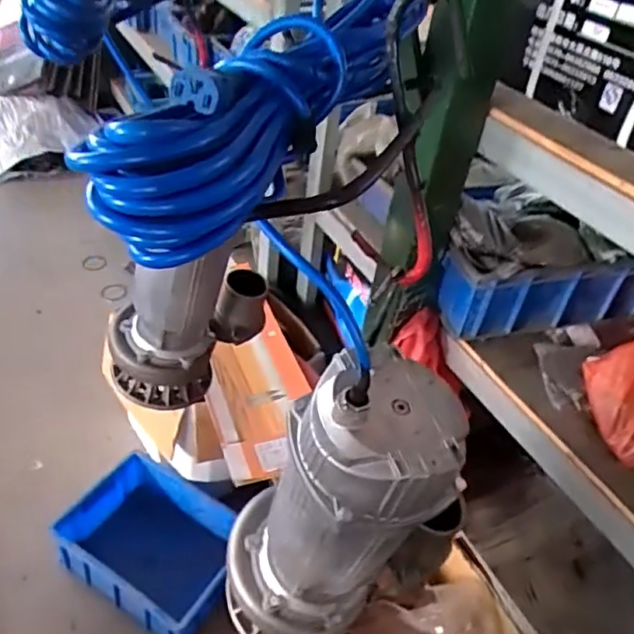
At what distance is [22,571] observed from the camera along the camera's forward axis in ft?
4.732

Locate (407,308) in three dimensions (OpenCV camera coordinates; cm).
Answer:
(16.3, -1.6, 110.9)

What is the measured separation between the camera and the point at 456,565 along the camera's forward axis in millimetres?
1213

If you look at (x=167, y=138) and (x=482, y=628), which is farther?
(x=482, y=628)

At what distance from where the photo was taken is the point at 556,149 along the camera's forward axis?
0.809m

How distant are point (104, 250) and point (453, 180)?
169.9cm

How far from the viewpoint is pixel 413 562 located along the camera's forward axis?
67.4 cm

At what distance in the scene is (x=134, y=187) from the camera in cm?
22.9

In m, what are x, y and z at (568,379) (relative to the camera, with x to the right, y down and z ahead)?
(0.424, 0.106, 1.046)

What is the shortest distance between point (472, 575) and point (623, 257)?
66.3 cm

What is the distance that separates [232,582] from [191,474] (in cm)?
90.9

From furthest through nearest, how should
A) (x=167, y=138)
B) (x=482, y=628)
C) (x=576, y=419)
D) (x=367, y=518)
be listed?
(x=482, y=628), (x=576, y=419), (x=367, y=518), (x=167, y=138)

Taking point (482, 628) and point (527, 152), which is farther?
point (482, 628)

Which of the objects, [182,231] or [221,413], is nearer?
[182,231]

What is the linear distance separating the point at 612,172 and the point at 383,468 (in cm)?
55.3

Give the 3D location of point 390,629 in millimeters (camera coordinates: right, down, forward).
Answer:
(145, 626, 1209)

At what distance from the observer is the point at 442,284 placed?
1.091m

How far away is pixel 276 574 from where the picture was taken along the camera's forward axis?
62.2cm

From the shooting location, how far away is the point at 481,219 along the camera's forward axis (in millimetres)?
1031

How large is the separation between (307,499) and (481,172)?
3.248 feet

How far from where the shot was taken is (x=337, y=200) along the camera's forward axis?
0.934 ft

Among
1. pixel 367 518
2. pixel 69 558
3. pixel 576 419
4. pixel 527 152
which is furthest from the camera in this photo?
pixel 69 558

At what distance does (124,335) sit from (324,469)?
57.3 cm
